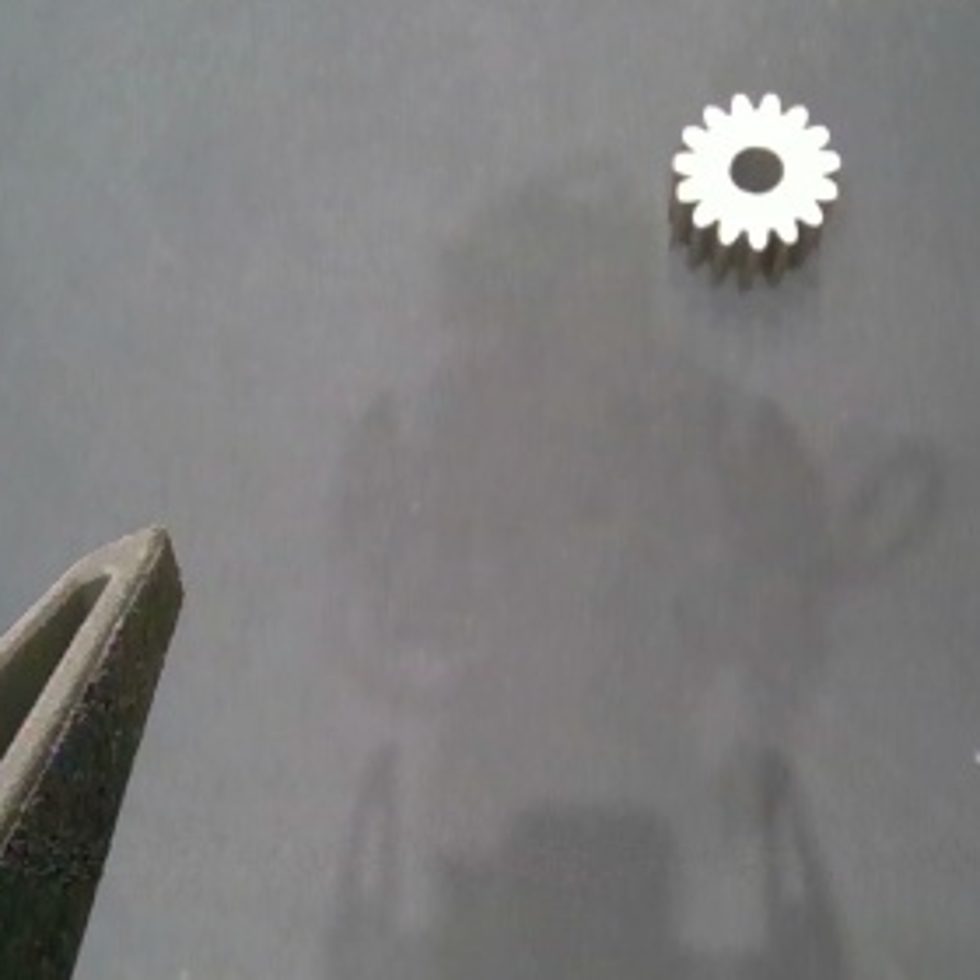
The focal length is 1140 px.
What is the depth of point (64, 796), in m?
0.09
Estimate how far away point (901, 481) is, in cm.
30.4
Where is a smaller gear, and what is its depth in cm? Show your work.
Pixel: (757, 166)
Edges: (746, 282), (761, 100)
Span in the image = √((761 − 746)² + (282 − 100)²) = 183 px
Real span ≈ 4.7 cm
Depth = focal length × real span / span in the image = 1140 × 4.7 / 183 = 29.3 cm
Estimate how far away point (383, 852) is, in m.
0.30
